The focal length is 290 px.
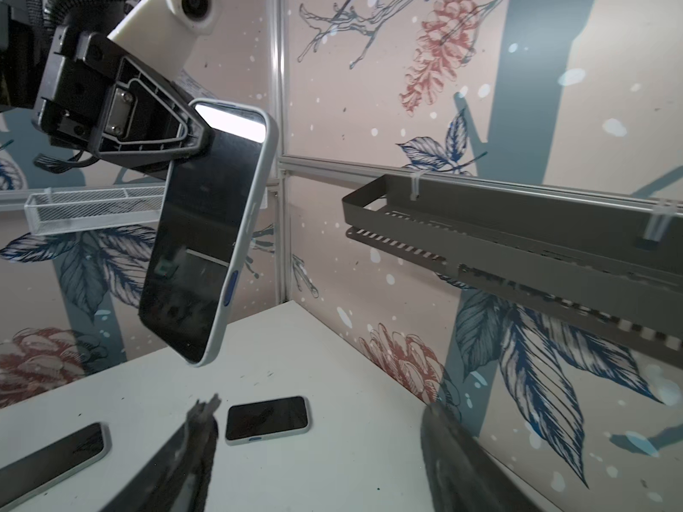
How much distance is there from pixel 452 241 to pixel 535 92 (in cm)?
24.3

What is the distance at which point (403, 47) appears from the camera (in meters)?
0.523

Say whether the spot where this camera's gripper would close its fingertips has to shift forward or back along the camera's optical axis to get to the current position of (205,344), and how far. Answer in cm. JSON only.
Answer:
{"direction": "forward", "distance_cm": 7.0}

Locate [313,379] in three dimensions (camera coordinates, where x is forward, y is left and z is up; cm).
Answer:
(63.9, 6.3, -25.6)

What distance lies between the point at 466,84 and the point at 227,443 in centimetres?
68.2

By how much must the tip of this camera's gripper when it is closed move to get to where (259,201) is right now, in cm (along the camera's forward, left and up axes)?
(6.6, 3.9, 7.8)

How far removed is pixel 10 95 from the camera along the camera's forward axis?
19.7 centimetres

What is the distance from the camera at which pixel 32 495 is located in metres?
0.391

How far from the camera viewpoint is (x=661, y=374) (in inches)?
14.51

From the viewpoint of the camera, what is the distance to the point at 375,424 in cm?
55.0

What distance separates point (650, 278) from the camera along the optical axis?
31.2 cm

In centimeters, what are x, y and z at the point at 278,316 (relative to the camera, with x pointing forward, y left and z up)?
(84.7, 19.1, -16.7)

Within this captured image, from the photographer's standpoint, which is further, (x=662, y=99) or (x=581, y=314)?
(x=662, y=99)

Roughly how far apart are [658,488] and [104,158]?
0.674 metres

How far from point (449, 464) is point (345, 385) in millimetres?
592

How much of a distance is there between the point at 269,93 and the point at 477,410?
2.738ft

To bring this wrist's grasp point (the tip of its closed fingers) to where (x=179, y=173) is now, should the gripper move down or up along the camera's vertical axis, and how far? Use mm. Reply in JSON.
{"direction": "up", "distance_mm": 100}

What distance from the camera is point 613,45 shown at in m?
0.346

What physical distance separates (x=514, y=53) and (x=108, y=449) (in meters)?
0.850

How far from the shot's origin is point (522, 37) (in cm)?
40.4

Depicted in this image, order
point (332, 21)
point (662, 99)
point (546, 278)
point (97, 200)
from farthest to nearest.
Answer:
1. point (332, 21)
2. point (97, 200)
3. point (662, 99)
4. point (546, 278)

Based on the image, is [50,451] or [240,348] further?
[240,348]

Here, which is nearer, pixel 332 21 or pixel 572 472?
pixel 572 472

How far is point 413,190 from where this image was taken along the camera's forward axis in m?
0.494

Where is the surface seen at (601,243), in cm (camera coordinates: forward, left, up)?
(34.3, -28.9, 1.3)

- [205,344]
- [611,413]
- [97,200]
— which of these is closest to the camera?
[205,344]

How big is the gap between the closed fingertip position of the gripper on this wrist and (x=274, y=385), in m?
0.577
